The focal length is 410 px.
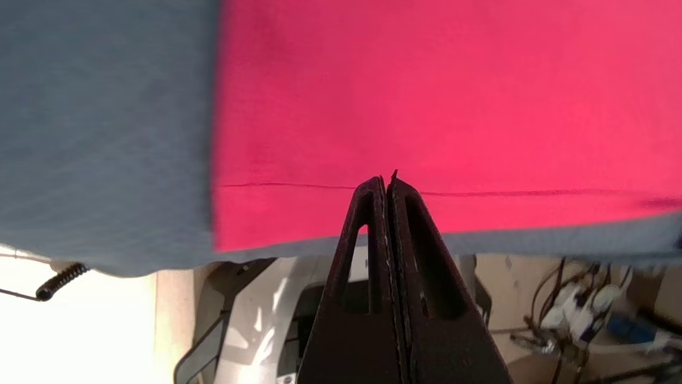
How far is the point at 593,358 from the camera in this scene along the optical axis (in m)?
1.276

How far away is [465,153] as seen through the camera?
202 mm

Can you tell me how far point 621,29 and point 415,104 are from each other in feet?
0.444

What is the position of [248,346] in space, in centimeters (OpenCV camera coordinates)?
(-12.9, 21.6, 56.3)

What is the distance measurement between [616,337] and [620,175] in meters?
1.322

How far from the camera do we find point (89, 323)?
0.701 metres

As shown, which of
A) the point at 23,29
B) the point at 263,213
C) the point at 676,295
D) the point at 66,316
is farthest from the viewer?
the point at 676,295

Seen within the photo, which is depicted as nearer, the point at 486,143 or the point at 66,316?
the point at 486,143

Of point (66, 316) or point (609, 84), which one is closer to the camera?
point (609, 84)

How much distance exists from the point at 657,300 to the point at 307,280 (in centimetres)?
126.8

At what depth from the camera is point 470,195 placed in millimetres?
215

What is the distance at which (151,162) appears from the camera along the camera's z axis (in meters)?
0.159

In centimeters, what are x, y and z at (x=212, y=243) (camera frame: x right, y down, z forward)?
(-6.2, 2.5, 19.7)

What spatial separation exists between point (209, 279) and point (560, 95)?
0.622 meters

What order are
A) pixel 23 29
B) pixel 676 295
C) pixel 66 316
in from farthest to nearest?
pixel 676 295, pixel 66 316, pixel 23 29

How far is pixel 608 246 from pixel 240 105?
338mm

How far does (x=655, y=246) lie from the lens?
1.235 feet

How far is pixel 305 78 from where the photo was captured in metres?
0.159

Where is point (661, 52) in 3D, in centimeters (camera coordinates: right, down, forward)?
(19.1, -8.3, 23.8)

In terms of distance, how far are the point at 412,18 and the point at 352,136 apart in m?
0.054

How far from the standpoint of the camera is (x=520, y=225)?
24.7cm

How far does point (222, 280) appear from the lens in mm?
614

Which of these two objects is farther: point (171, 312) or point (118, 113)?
point (171, 312)
